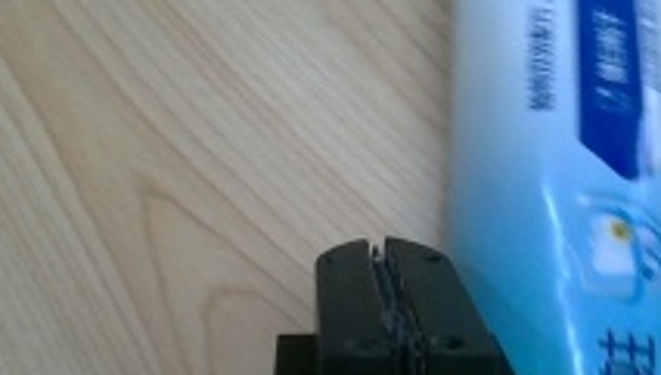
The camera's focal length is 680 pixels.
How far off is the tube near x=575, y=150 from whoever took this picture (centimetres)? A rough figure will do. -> 12cm
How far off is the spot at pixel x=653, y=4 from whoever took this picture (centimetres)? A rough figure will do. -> 13cm
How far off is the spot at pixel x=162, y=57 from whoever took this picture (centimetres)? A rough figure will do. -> 16cm
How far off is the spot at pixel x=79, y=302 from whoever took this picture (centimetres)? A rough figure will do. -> 14cm
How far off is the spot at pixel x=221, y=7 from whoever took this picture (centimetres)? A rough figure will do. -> 16cm
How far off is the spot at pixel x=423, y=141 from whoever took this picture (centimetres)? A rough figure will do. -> 14cm
